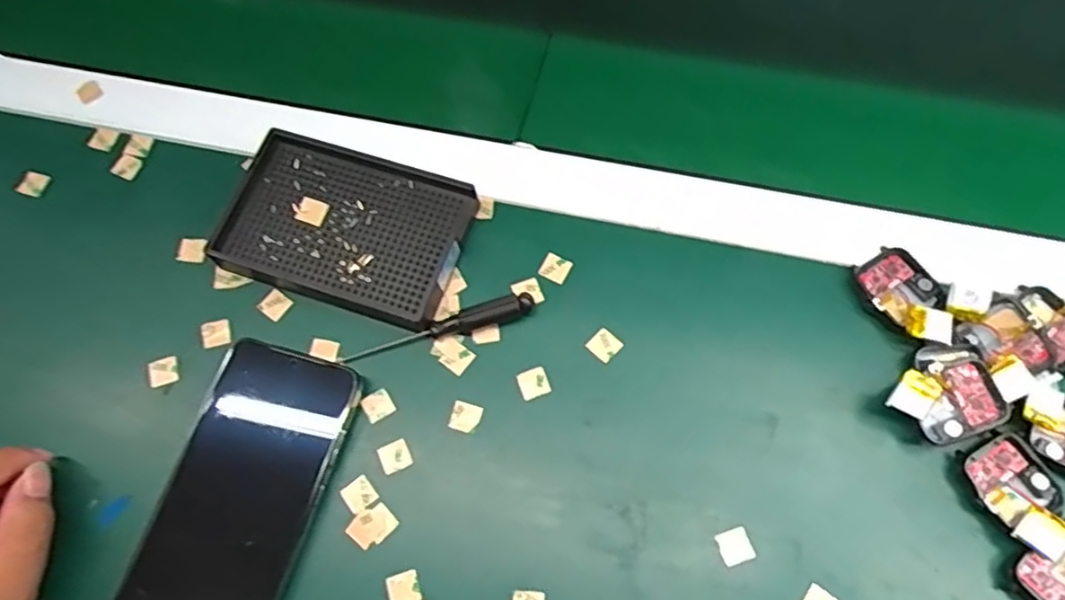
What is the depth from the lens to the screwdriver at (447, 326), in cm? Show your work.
Edge pixels: (338, 362), (533, 300)
Real size across the line of sight ≈ 11.6 cm
Apparent size = √((533 − 338)² + (362 − 300)²) = 205 px
Focal length ≈ 680 px
Distance = focal length × real size ÷ apparent size = 680 × 11.6 ÷ 205 = 38.5 cm
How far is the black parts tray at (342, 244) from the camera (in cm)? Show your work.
Edge pixels: (237, 193), (457, 263)
Real size across the line of sight ≈ 13.6 cm
Apparent size = √((457 − 237)² + (263 − 193)²) = 231 px
Distance = focal length × real size ÷ apparent size = 680 × 13.6 ÷ 231 = 40.0 cm
